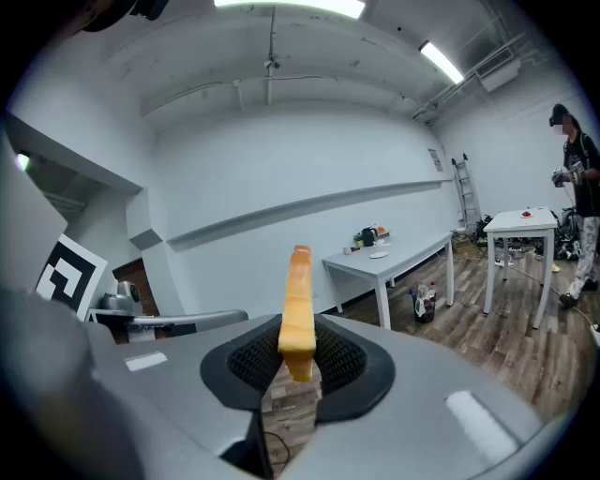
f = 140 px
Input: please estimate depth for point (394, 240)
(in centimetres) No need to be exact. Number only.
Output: 141
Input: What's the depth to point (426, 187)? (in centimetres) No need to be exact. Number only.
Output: 210
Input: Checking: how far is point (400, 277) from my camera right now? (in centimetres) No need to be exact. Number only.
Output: 191
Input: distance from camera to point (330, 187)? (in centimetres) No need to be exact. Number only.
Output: 160
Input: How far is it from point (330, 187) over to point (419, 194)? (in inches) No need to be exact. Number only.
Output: 73
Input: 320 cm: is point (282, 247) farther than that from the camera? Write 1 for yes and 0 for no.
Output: 0
